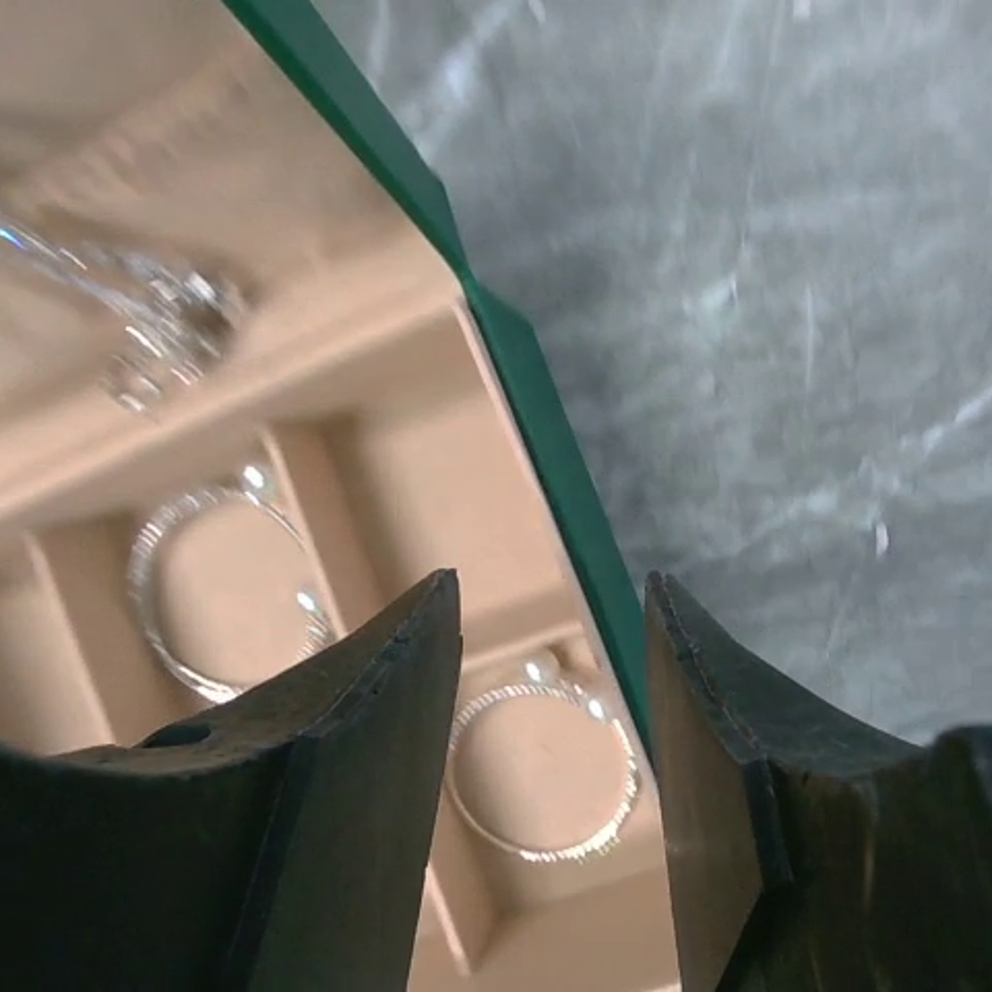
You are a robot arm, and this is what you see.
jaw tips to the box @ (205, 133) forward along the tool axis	6 cm
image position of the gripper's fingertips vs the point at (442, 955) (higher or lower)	higher
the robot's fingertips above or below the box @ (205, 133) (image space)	below
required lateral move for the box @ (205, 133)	left
